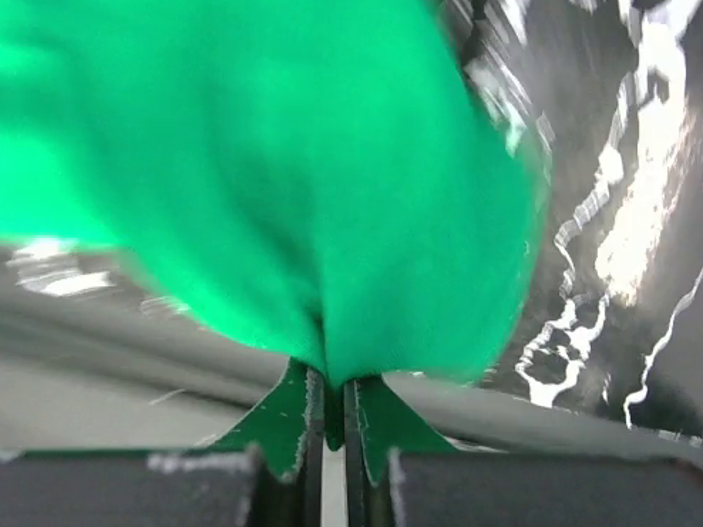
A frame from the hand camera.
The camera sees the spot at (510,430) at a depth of 245 mm.
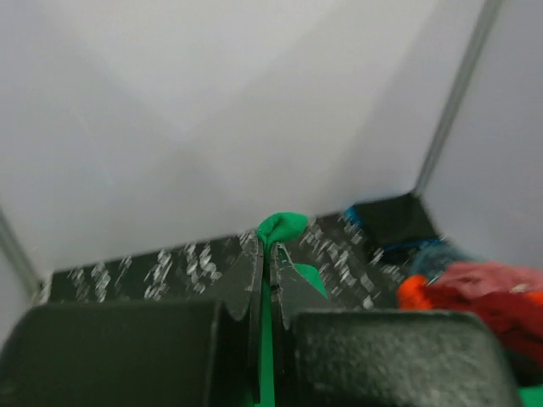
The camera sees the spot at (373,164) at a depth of 1030 mm.
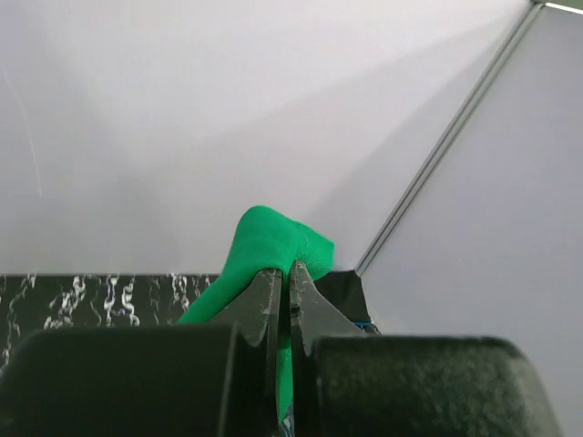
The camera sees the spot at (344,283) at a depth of 1130 mm.
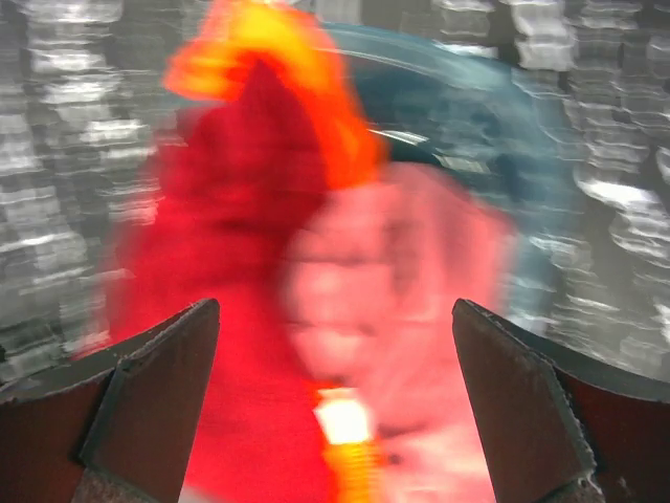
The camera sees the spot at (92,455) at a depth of 73 mm.
